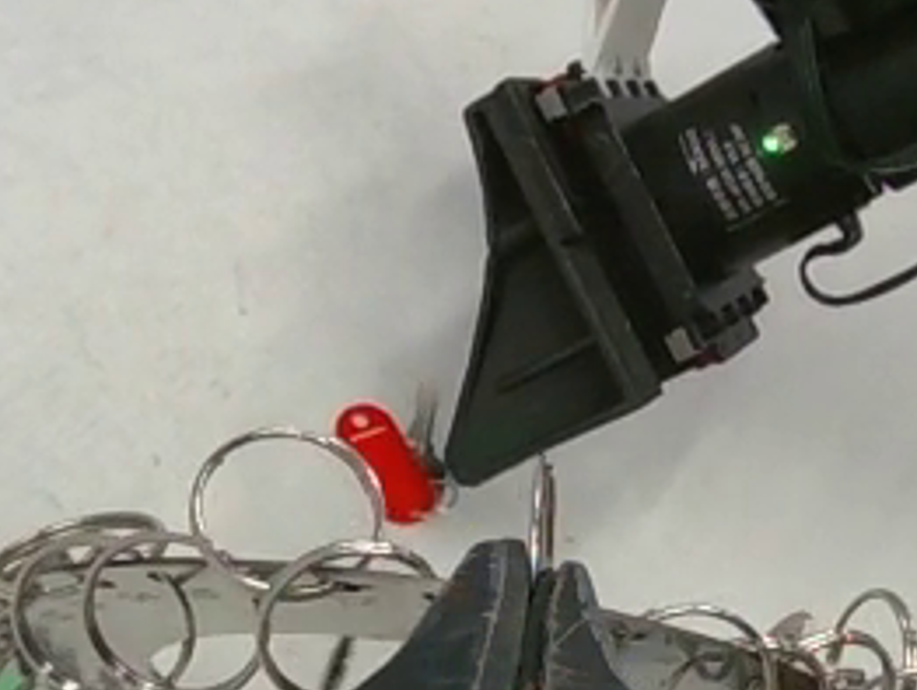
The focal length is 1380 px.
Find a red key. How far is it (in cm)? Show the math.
Location: (365, 429)
Edges: (354, 404), (424, 517)
Size in the image = √((424 - 354)² + (517 - 404)²) = 133 px
Actual size ≈ 4.7 cm
Distance = focal length × actual size / size in the image = 1380 × 4.7 / 133 = 48.8 cm
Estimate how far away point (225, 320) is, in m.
0.489
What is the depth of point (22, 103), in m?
0.500
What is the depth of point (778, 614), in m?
0.532
